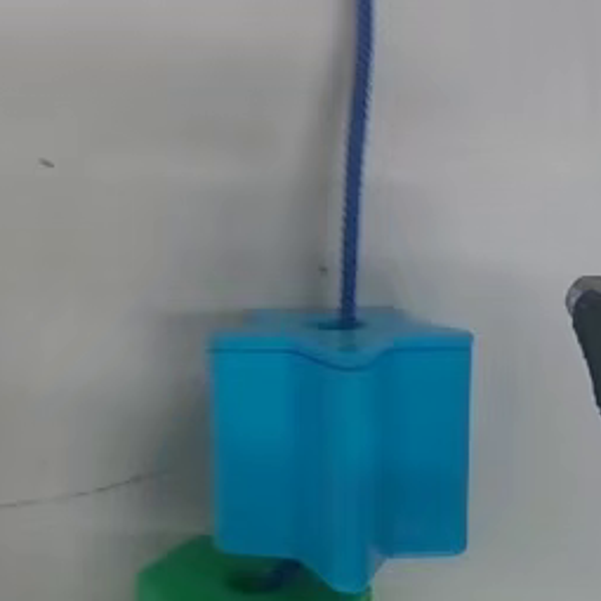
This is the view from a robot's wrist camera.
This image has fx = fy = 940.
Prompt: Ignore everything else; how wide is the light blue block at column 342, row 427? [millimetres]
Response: 30 millimetres

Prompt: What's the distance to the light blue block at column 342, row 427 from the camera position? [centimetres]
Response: 10.7 centimetres

